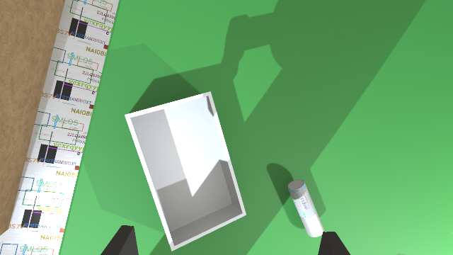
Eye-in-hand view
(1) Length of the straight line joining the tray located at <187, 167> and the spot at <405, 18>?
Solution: 393 mm
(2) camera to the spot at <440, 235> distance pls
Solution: 394 mm
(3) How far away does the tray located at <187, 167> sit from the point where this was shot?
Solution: 235 mm
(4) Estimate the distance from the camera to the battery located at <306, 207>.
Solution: 268 mm
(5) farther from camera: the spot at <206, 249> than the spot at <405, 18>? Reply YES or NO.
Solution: NO
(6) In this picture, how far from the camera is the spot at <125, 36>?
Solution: 213 mm
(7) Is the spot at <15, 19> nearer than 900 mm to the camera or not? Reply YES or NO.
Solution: YES
